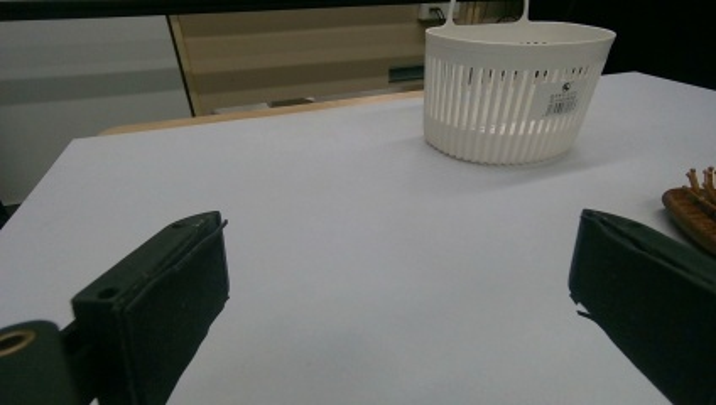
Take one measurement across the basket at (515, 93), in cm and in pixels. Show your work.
Physical size ~ 14.5 cm
Edges: (426, 55), (585, 113)
Size in pixels = sqrt((585 - 426)**2 + (113 - 55)**2) = 169 px
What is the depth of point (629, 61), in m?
1.32
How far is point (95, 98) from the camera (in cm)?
122.2
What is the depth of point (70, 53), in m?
1.13
